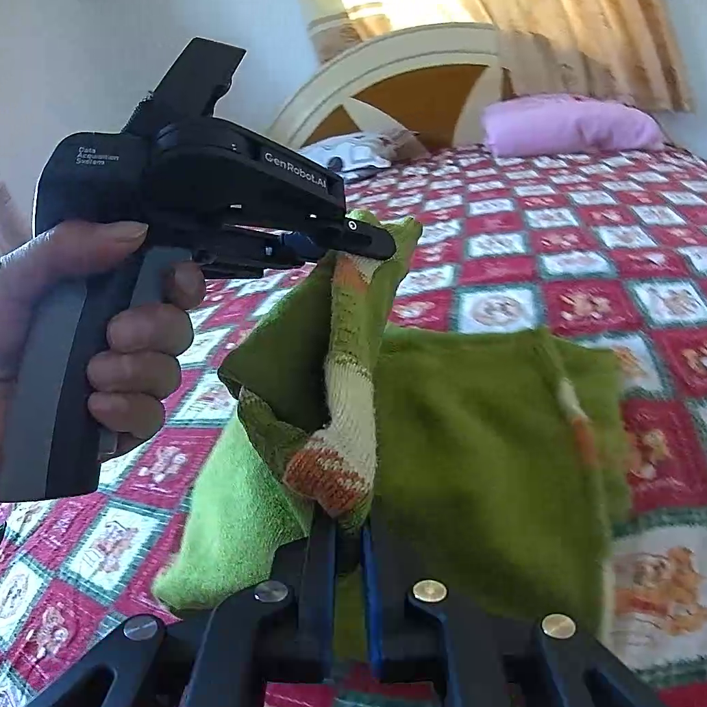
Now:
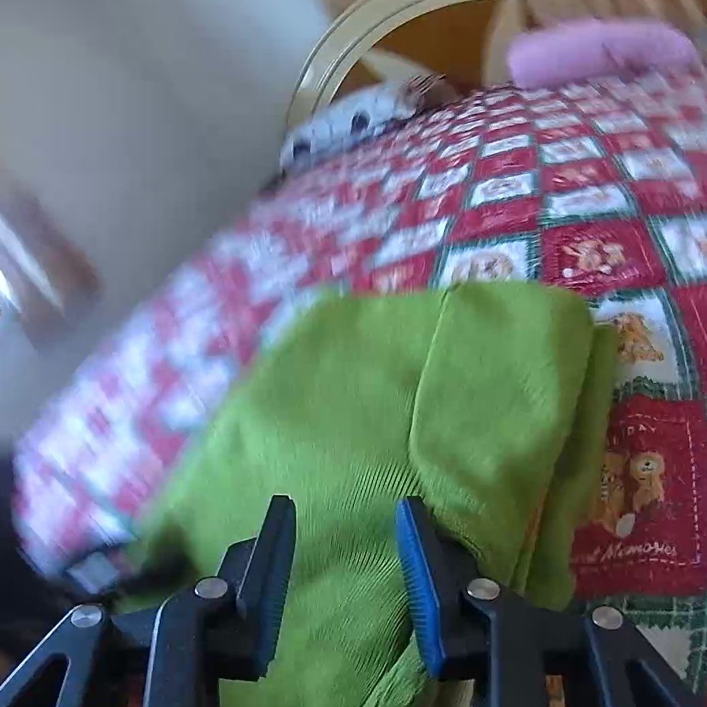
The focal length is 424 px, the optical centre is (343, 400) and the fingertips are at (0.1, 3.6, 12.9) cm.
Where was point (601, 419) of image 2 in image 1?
[620, 408]
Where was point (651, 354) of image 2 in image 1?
[640, 373]
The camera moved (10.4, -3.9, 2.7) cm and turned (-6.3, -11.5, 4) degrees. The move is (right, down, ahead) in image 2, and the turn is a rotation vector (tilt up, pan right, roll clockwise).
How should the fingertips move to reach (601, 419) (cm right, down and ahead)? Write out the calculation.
Match in image 1: (620, 408)
Lens distortion: too large to triangulate
Depth ~ 15.5 cm
Right of the camera ~ 10.9 cm
Down from the camera ~ 0.8 cm
Offset = (right, down, depth) - fingertips = (10.9, 0.8, 15.5) - (0.1, 3.6, 12.9) = (10.8, -2.8, 2.6) cm
Would the fingertips close on that exact spot? no
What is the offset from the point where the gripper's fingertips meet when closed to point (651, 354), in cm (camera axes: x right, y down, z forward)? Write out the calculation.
Match in image 1: (640, 373)
Lens distortion: too large to triangulate
Depth ~ 17.8 cm
Right of the camera ~ 16.1 cm
Down from the camera ~ -2.4 cm
Offset = (right, down, depth) - fingertips = (16.1, -2.4, 17.8) - (0.1, 3.6, 12.9) = (16.0, -6.0, 4.9) cm
Would the fingertips close on that exact spot? no
